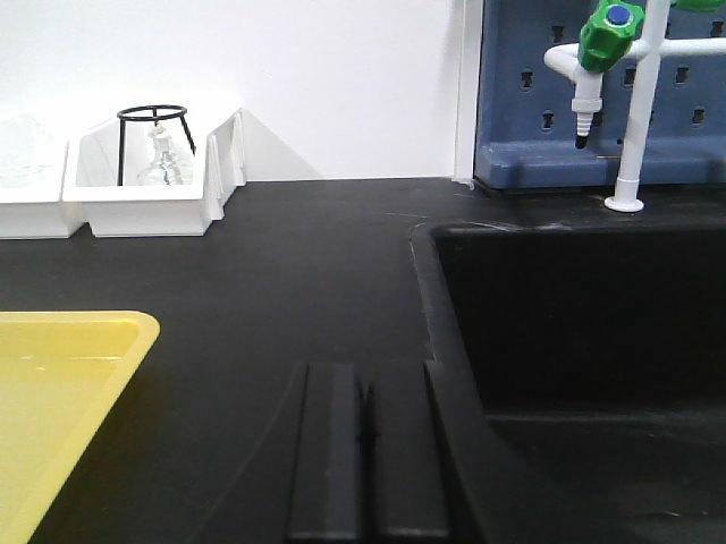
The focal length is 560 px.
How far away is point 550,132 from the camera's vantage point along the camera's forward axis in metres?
0.80

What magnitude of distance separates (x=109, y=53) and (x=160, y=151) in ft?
0.64

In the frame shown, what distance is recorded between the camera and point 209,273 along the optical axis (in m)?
0.58

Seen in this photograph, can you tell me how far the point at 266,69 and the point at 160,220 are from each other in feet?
0.92

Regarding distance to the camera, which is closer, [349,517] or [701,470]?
[349,517]

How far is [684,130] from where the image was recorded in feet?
2.61

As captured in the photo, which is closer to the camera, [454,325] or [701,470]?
[454,325]

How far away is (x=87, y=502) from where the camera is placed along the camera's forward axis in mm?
320

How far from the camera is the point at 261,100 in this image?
2.676ft

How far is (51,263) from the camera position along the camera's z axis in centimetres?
61.1

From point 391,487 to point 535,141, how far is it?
2.576ft

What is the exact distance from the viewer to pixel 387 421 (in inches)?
3.79

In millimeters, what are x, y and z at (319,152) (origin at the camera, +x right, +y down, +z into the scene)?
(-66, -153, 847)

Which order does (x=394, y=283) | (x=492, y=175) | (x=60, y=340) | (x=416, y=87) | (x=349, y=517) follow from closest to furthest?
1. (x=349, y=517)
2. (x=60, y=340)
3. (x=394, y=283)
4. (x=492, y=175)
5. (x=416, y=87)

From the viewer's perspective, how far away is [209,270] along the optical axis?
1.924 feet

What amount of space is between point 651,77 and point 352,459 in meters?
0.68

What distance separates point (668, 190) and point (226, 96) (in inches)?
24.46

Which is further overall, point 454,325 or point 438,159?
point 438,159

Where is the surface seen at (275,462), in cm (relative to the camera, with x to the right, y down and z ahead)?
(-1.3, 3.2, 8.5)

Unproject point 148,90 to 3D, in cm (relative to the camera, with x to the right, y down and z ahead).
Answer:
(-30.9, -23.5, 81.1)

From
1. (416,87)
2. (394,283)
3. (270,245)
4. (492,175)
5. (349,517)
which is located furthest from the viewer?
(416,87)

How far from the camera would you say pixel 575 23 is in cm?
73.9

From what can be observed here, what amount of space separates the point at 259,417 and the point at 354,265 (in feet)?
0.78
